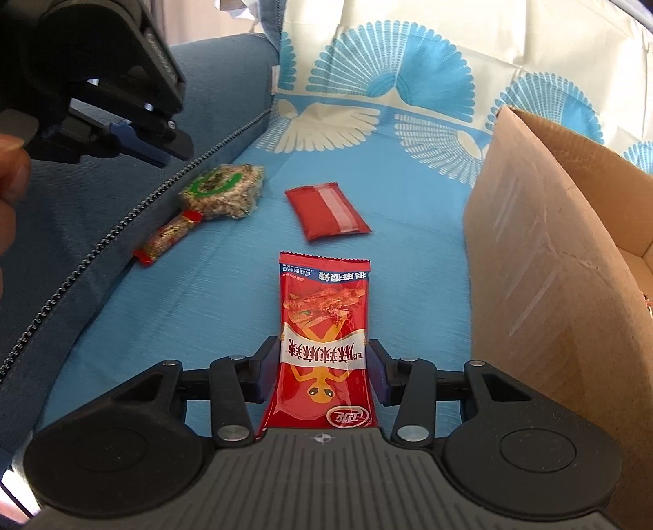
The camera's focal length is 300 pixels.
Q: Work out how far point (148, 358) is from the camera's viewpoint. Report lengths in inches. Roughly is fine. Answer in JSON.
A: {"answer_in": 7}
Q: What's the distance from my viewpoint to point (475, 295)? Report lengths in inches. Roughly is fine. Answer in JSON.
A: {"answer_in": 8}
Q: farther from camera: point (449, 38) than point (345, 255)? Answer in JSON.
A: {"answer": true}
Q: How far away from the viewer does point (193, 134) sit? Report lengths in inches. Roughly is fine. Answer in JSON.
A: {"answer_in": 11}
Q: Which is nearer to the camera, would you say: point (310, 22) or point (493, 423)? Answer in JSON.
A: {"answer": "point (493, 423)"}
